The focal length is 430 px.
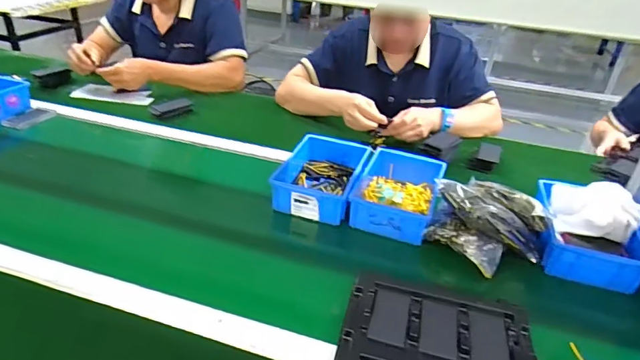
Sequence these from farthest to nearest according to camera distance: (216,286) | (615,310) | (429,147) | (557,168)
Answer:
(216,286), (557,168), (429,147), (615,310)

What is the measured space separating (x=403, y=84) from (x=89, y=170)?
2.773 ft

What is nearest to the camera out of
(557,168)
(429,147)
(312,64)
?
(429,147)

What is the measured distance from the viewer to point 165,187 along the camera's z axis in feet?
4.085

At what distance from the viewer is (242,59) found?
1.296 meters

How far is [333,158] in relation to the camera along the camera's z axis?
2.900 ft

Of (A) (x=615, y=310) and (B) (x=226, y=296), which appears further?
(B) (x=226, y=296)

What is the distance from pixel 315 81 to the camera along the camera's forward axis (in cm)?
117.5

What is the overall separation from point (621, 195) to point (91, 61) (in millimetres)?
1250

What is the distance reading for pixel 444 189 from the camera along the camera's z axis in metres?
0.721

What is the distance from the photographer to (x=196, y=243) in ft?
4.260

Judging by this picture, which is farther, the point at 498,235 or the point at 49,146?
the point at 49,146

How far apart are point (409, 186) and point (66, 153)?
837 mm

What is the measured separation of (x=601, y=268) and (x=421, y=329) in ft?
1.039

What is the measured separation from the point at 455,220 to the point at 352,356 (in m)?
0.315

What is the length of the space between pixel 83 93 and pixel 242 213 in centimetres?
55.0

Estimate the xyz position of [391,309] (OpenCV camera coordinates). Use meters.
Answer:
(0.090, 0.164, 0.549)

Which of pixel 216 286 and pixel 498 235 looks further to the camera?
pixel 216 286

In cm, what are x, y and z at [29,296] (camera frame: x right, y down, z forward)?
(-37.8, 15.1, 56.3)

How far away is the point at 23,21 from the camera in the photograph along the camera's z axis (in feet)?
7.126

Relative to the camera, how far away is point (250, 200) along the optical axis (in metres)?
1.335

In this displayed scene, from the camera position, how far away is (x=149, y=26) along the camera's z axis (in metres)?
1.415

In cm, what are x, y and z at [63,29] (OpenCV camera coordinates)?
(-144.6, -84.7, 244.2)
